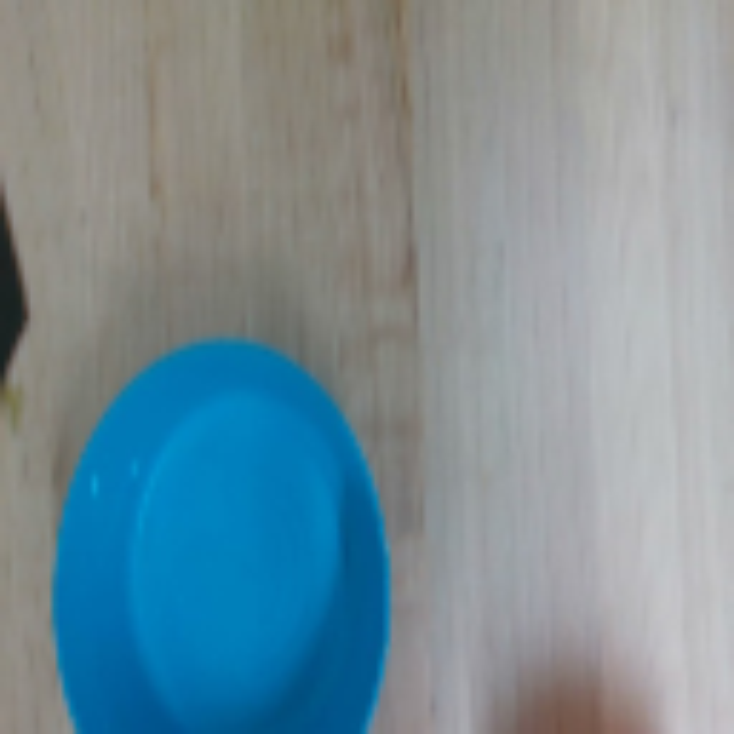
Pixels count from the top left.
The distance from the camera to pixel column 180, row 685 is 0.315 m.
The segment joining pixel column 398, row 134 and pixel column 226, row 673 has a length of 0.194 m.
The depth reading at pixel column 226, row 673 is 0.314 m.
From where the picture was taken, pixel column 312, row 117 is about 0.318 m away.
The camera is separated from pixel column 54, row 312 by 0.324 m.
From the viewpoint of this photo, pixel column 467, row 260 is 0.313 m away.
